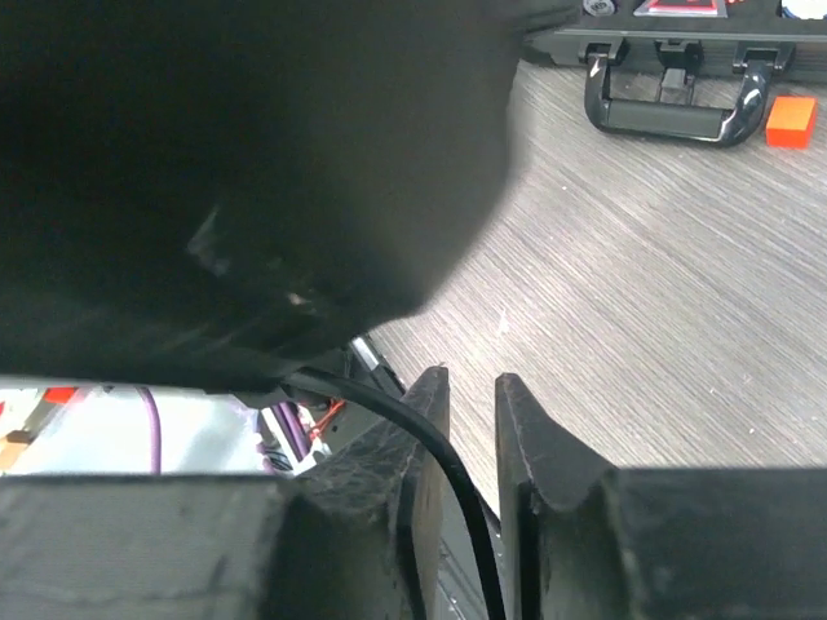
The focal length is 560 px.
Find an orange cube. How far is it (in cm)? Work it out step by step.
Position in the image: (790, 128)
Endpoints: (789, 148), (793, 97)
Size in pixels = sqrt((793 - 789)**2 + (148 - 97)**2) = 51 px
True size ~ 3.3 cm
Depth = focal length * true size / size in pixels = 560 * 3.3 / 51 = 36.2 cm
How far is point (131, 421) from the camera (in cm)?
64.9
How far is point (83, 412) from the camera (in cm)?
69.6
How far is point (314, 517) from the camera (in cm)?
4.3
